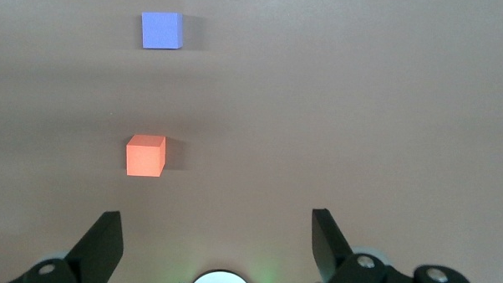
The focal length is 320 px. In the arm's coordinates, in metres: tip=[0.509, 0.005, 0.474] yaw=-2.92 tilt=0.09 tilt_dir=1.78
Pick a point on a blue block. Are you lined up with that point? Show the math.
Blue block: pixel (161, 27)
Going straight down, the gripper lands at: (230, 76)
Offset right in the image ≈ -0.116 m
Offset up in the image ≈ 0.096 m
Image right, in the arm's axes = (cos(yaw), sin(yaw)) = (cos(-2.92), sin(-2.92)) = (-0.976, -0.220)
Image up, in the arm's axes = (-sin(yaw), cos(yaw)) = (0.220, -0.976)
Move = offset right × image right + offset up × image up = -0.116 × (-0.976, -0.220) + 0.096 × (0.220, -0.976) = (0.134, -0.068) m
Goal = tip + move = (0.509, 0.005) + (0.134, -0.068) = (0.643, -0.063) m
Length of the move = √(0.134² + (-0.068)²) = 0.150 m
Lined up (within 0.02 m)? 0.150 ≥ 0.02, so no
